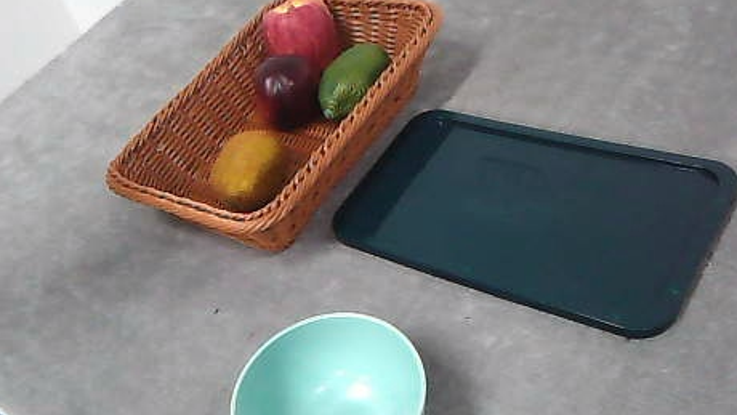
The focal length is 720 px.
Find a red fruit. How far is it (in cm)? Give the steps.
Location: (300, 24)
Edge pixels: (274, 55), (333, 20)
Apparent size = √((333 − 274)² + (55 − 20)²) = 69 px
Actual size ≈ 6.2 cm
Distance = focal length × actual size / apparent size = 720 × 6.2 / 69 = 64.7 cm
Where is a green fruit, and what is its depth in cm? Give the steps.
Location: (350, 74)
Edge pixels: (321, 108), (377, 45)
Apparent size = √((377 − 321)² + (108 − 45)²) = 84 px
Actual size ≈ 7.2 cm
Distance = focal length × actual size / apparent size = 720 × 7.2 / 84 = 61.7 cm
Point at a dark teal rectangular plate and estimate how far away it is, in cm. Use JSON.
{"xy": [593, 233], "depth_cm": 51.4}
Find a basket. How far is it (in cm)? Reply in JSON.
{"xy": [162, 170], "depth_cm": 64.6}
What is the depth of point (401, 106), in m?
0.655
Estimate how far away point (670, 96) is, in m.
0.581
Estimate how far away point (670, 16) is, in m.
0.642
